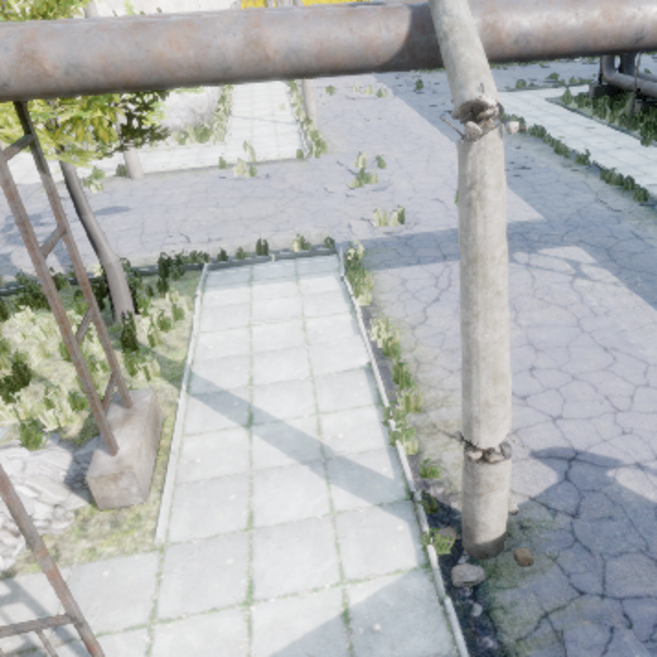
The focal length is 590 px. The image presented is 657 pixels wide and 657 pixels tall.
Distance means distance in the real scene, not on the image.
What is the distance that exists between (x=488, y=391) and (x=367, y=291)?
641 cm

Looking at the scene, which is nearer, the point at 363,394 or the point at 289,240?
the point at 363,394

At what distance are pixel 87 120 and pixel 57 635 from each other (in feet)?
23.8

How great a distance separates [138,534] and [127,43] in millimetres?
5408

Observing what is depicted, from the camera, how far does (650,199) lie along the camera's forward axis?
15.3m

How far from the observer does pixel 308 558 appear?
6.78 meters

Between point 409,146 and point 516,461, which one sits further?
point 409,146

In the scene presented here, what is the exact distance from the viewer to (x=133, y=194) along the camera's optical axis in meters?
19.6

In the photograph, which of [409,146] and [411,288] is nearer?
[411,288]

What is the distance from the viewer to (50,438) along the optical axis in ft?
30.4

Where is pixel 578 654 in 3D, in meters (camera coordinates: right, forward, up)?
(2.39, 5.30, -3.09)

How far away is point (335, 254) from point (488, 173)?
369 inches

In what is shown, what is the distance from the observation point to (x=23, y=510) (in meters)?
4.68

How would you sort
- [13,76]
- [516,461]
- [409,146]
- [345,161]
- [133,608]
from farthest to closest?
1. [409,146]
2. [345,161]
3. [516,461]
4. [133,608]
5. [13,76]

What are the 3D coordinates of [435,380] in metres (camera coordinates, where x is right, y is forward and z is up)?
(1.77, 9.41, -0.83)

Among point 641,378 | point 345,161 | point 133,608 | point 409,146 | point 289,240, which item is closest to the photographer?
point 133,608

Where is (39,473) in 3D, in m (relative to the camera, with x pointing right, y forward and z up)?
(-3.72, 8.22, -1.91)

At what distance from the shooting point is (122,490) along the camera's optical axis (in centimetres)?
771

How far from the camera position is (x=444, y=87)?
1278 inches

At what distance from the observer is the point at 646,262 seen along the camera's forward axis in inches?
480

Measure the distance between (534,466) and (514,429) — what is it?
758 mm

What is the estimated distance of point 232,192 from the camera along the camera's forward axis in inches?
746

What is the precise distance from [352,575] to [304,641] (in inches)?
34.1
